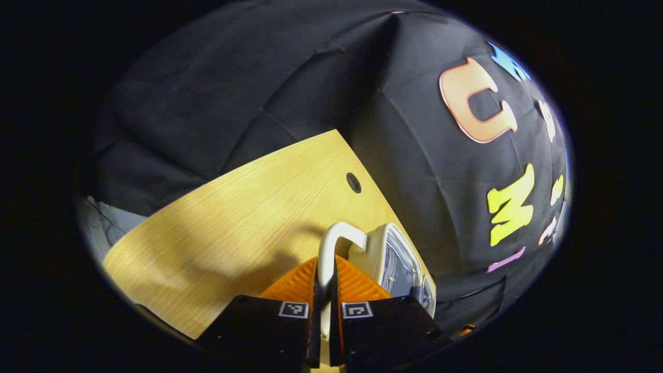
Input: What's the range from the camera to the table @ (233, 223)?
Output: 11.0 cm
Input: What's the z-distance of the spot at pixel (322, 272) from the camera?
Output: 10.1 cm
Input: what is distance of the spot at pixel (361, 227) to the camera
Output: 27.5 cm
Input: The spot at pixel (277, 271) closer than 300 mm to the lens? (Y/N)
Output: Y
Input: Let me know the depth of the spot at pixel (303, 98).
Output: 37.8 cm
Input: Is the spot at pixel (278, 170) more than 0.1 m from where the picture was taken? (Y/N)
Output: Y
